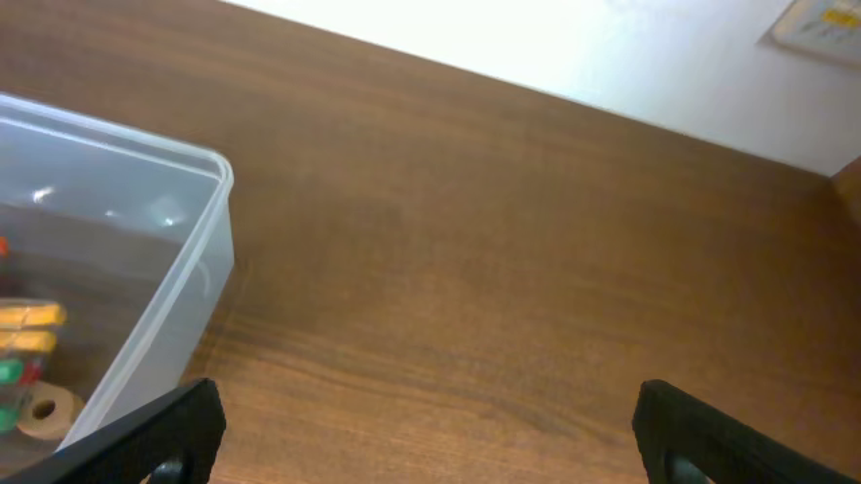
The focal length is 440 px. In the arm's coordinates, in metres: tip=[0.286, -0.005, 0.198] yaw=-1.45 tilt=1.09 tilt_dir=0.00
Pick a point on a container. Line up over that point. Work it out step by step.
Container: at (115, 215)
Going straight down, the gripper lands: below the image
Offset right in the image ≈ -0.191 m
Offset up in the image ≈ 0.171 m
Image right, in the arm's axes = (cos(yaw), sin(yaw)) = (cos(-1.45), sin(-1.45)) = (0.121, -0.993)
Image up, in the arm's axes = (-sin(yaw), cos(yaw)) = (0.993, 0.121)
Move = offset right × image right + offset up × image up = -0.191 × (0.121, -0.993) + 0.171 × (0.993, 0.121) = (0.147, 0.210) m
Goal = tip + move = (0.286, -0.005) + (0.147, 0.210) = (0.433, 0.205) m
Length of the move = √(0.147² + 0.210²) = 0.256 m
Already lined up (within 0.02 m)? 0.256 ≥ 0.02, so no
